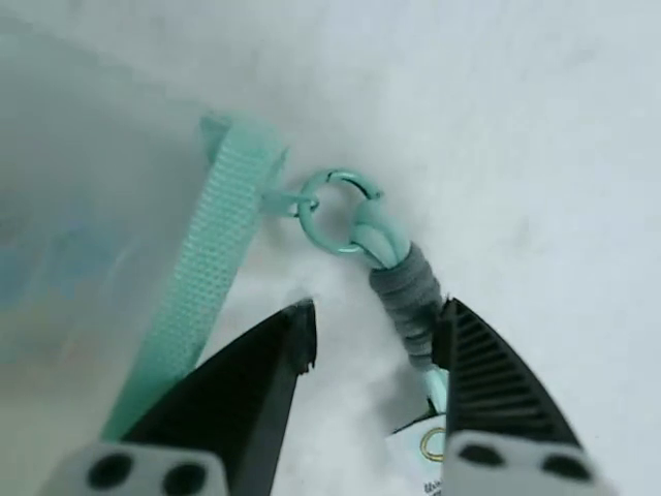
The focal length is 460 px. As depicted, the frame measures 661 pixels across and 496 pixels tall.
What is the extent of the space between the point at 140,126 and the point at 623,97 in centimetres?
14.2

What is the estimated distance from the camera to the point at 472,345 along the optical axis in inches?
4.36

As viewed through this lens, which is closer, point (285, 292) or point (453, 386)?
point (453, 386)

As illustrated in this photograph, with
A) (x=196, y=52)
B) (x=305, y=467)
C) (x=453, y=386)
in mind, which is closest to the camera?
(x=453, y=386)

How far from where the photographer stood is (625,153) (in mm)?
144

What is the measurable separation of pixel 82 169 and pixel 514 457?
5.05 inches

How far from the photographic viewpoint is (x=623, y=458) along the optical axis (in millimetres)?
174

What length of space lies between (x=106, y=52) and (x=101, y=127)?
0.066 feet

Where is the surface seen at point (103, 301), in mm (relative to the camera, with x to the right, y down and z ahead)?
(-69, 15, 136)

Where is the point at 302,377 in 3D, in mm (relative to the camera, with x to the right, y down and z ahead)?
(-14, 45, 162)

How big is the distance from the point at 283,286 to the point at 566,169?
9.6cm

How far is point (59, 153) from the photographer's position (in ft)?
0.431

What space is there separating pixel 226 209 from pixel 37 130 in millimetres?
67

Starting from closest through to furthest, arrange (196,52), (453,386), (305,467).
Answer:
(453,386) → (196,52) → (305,467)

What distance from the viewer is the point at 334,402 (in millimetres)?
165

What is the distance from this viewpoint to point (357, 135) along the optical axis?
0.458 ft

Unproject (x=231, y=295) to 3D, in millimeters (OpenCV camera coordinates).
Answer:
(-35, 15, 149)

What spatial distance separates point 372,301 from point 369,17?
8.5 cm

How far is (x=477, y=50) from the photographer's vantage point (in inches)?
5.29

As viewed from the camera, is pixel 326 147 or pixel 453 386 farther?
pixel 326 147

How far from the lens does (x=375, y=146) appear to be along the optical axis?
0.141 meters

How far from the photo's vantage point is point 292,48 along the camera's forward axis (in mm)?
132
